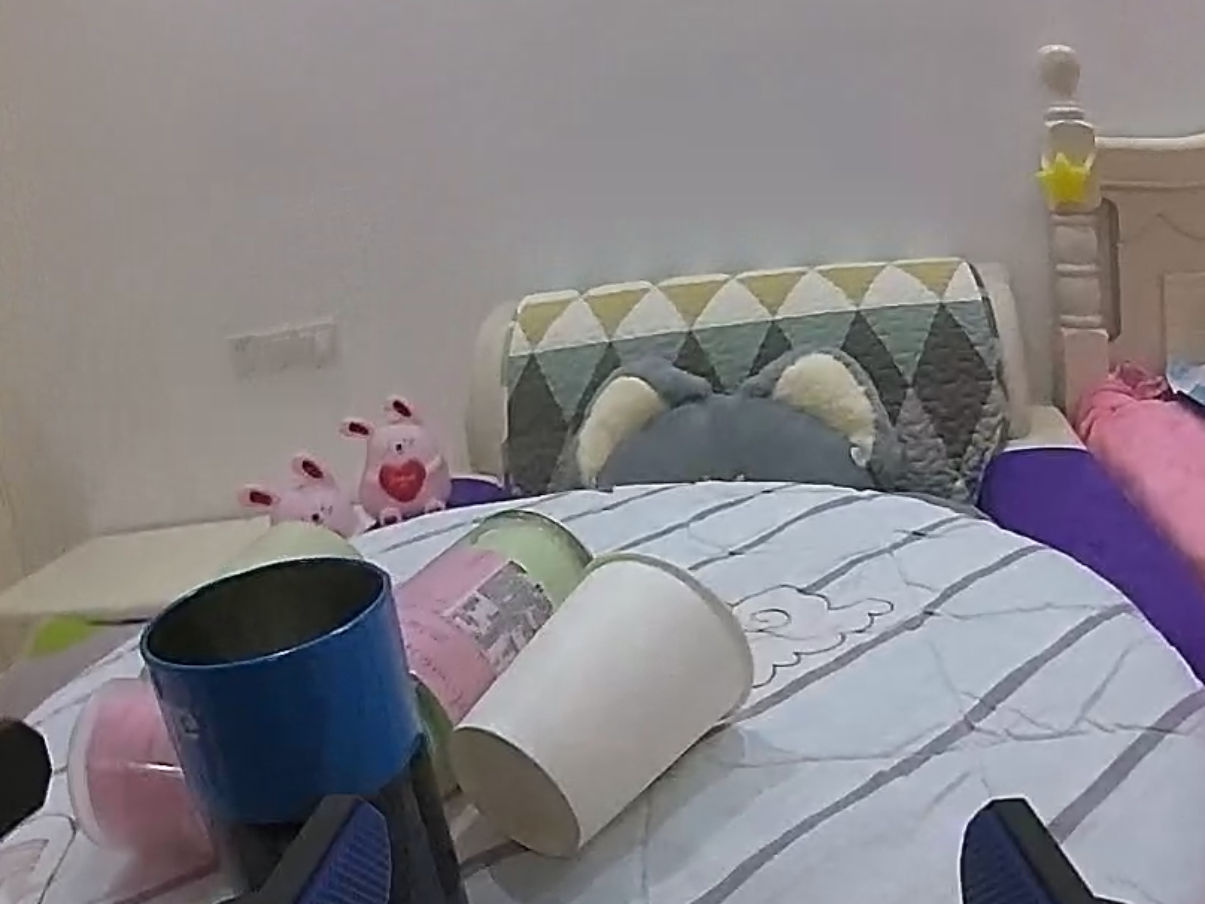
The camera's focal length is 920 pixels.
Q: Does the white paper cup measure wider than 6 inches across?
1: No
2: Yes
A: 1: No
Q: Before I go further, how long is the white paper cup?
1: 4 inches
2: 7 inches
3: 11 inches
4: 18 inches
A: 1: 4 inches
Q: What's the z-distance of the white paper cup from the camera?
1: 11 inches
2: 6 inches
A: 1: 11 inches
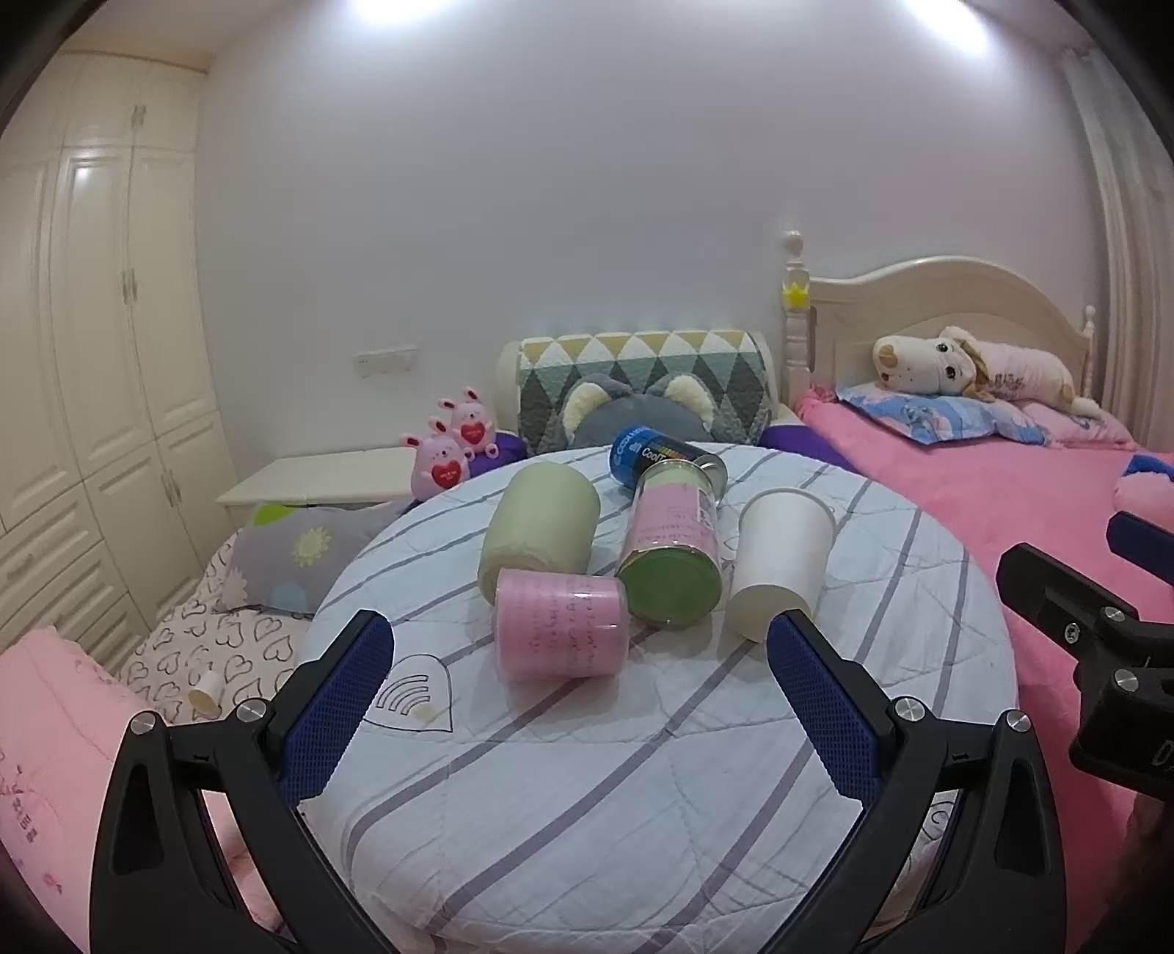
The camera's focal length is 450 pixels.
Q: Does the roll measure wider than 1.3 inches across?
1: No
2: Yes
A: 2: Yes
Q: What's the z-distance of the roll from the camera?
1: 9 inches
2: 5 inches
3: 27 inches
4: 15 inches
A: 1: 9 inches
